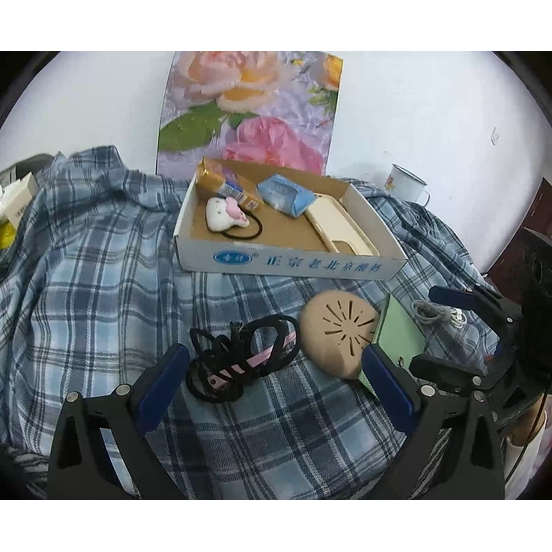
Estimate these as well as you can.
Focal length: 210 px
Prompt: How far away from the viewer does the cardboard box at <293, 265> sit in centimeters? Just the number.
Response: 18.7

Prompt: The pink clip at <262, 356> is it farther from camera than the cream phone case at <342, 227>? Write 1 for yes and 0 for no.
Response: 0

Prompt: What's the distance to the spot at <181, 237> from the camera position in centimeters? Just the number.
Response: 14.8

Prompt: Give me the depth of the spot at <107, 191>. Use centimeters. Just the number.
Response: 19.7

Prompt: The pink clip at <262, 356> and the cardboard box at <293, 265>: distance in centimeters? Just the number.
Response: 8.5

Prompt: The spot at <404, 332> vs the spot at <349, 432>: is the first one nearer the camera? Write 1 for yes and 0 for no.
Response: 0

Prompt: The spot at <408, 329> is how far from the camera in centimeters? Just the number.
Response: 16.7

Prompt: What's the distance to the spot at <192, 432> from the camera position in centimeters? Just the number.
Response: 9.2

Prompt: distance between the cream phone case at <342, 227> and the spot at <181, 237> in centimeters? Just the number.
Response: 21.6

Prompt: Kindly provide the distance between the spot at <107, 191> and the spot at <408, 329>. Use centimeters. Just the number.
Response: 38.9

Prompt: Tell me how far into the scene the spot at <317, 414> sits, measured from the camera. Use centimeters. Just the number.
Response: 12.4

